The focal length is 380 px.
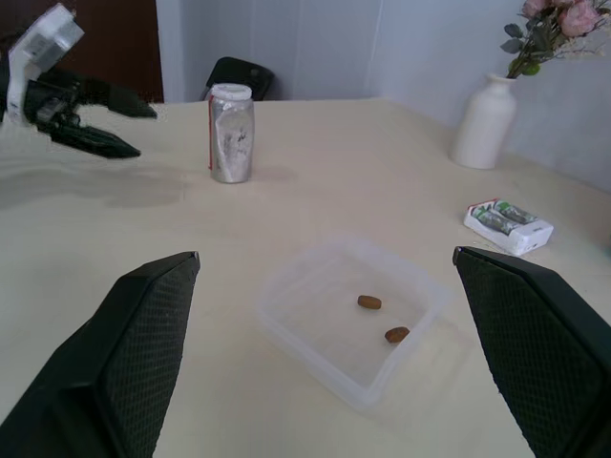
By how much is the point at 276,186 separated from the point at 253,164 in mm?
67

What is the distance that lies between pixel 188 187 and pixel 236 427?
0.966 ft

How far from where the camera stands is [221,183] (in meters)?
0.459

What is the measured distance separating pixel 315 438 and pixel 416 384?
0.249ft

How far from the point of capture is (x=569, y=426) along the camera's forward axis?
61mm

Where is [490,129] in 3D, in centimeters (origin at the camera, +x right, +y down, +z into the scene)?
(29.7, -15.5, 57.9)

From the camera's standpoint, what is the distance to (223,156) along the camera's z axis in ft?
1.456

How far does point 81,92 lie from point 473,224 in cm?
42.6

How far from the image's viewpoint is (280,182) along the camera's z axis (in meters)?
0.475

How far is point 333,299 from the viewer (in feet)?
0.997

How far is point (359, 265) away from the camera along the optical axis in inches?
13.72

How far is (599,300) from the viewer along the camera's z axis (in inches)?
13.79

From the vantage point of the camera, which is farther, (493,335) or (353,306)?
(353,306)

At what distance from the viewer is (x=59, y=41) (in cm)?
30.2

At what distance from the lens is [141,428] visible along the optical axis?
6.7 cm

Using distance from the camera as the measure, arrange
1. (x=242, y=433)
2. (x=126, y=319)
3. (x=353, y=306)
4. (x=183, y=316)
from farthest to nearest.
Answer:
(x=353, y=306), (x=242, y=433), (x=183, y=316), (x=126, y=319)

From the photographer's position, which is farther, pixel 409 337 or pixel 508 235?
pixel 508 235

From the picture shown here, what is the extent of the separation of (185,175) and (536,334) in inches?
17.52

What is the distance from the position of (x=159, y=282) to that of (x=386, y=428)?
19.2cm

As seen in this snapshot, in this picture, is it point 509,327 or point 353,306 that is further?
point 353,306

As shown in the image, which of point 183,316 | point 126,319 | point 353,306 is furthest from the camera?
point 353,306

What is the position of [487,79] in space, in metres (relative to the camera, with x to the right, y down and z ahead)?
(0.310, -0.246, 0.613)

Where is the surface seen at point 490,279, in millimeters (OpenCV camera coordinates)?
(43, 12, 85)
